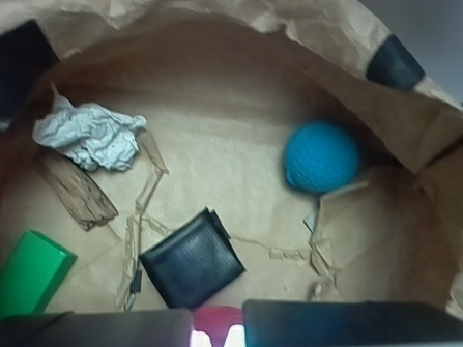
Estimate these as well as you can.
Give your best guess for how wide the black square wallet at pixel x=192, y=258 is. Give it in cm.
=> ~4.7 centimetres
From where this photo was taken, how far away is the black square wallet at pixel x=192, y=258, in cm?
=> ~18.5 centimetres
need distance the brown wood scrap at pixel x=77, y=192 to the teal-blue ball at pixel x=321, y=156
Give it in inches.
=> ~5.3 inches
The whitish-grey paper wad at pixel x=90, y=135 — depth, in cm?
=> ~17.8 centimetres
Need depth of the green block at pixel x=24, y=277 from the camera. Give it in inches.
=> ~7.3 inches
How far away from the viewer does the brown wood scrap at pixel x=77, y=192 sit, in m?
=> ~0.190 metres
